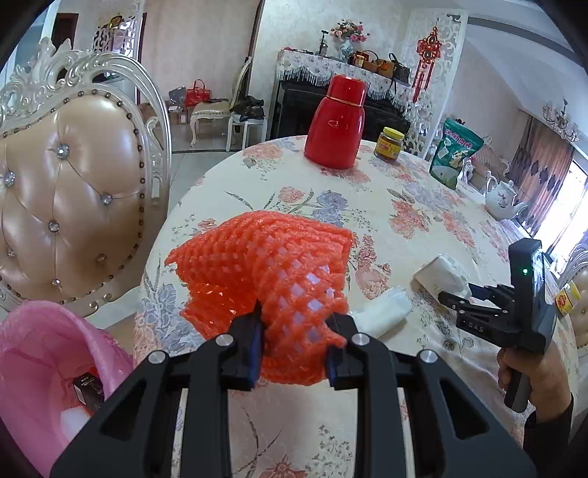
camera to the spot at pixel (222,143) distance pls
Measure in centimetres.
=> 251.9 centimetres
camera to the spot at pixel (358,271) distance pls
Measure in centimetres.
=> 30.3 centimetres
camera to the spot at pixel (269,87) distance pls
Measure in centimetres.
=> 205.5 centimetres
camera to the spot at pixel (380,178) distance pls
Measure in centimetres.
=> 56.5 centimetres
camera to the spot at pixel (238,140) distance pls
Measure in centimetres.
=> 232.2 centimetres
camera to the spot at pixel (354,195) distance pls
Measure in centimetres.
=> 45.7 centimetres
